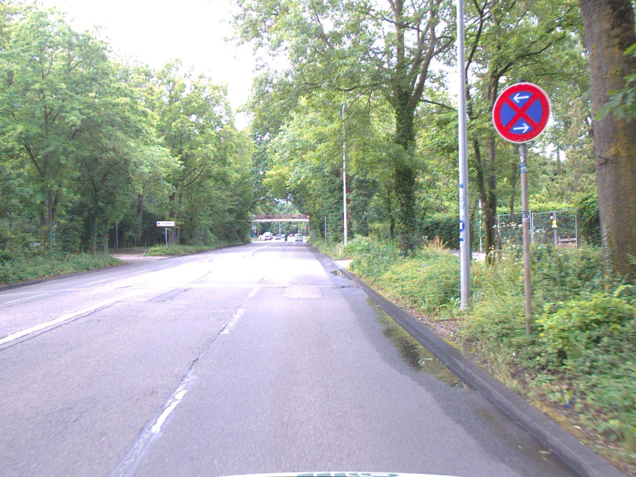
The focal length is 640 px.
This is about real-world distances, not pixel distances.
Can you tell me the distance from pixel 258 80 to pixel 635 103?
11.9 m

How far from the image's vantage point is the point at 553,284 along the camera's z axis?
26.0 ft

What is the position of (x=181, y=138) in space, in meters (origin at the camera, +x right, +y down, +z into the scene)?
(-12.57, -8.77, 58.77)

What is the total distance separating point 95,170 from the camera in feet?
110

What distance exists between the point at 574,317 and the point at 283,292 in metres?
11.1

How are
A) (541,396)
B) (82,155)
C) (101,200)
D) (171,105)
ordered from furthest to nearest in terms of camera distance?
(171,105), (101,200), (82,155), (541,396)

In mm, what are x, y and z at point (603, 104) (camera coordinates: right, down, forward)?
(3072, -1374, 6914)

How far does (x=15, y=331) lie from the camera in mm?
9569

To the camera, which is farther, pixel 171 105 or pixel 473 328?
pixel 171 105

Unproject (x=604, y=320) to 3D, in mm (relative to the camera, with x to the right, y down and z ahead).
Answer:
(2616, 711, 5875)

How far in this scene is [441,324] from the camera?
981cm

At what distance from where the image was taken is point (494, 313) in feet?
25.8

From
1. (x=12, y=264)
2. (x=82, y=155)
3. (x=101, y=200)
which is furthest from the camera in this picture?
(x=101, y=200)

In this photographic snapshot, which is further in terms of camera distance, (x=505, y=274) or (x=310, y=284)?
(x=310, y=284)

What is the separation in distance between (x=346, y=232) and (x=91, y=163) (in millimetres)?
16953

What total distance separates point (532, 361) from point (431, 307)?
16.0 feet

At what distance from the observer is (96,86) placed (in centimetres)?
2999

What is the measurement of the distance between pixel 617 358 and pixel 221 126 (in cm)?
5621

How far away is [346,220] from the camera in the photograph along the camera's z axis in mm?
43460

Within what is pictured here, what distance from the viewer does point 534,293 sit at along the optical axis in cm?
801

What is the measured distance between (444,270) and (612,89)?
6.41 meters

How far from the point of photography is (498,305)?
318 inches

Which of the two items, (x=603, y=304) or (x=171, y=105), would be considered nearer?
(x=603, y=304)
